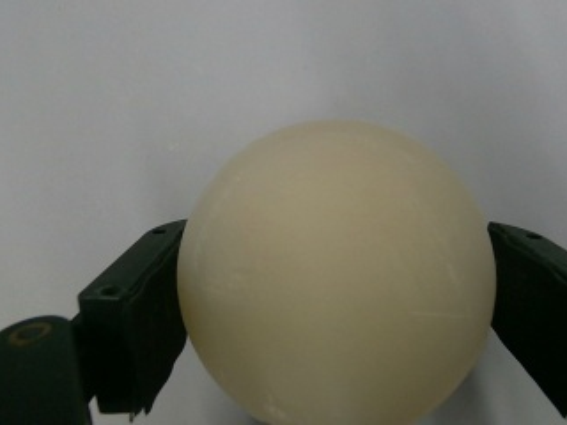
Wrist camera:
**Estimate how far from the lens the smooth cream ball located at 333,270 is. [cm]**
6.7 centimeters

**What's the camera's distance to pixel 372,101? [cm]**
11.1 centimeters

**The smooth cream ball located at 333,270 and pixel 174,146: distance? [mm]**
69 millimeters

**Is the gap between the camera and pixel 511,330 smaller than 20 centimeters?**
yes

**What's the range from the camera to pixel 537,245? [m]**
0.078 meters

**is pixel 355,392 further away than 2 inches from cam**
yes

